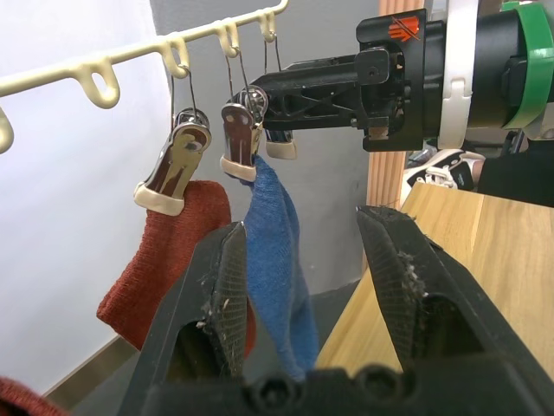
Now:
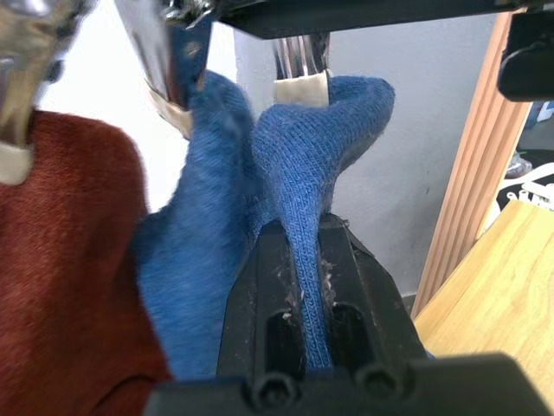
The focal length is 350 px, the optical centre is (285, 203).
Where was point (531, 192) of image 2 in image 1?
[433, 174]
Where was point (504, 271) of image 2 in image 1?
hidden
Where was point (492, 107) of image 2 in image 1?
hidden
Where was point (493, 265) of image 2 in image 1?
hidden
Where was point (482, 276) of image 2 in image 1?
hidden
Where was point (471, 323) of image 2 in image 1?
hidden
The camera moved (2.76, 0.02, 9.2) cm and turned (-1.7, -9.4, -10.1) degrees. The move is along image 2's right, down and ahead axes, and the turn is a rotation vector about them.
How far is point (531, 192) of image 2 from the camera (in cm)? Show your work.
In image 1: (433, 174)
Lens distortion: small
Without the rotation = (433, 174) rotated by (1.7, 9.4, 10.1) degrees = (511, 195)
Parallax in x = 511 - 531 = -20 px
Pixels from centre = 511 - 285 = 226 px
Depth = (focal length × move right - pixels from centre × move ahead) / parallax = (350 × 2.76 - 226 × 9.2) / (-20) = (966 - 2079.2) / (-20) = -1113.2 / (-20) = 55.7 cm
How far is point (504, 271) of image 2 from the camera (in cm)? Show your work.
In image 1: hidden, so can't triangulate
Depth ≈ 27.9 cm
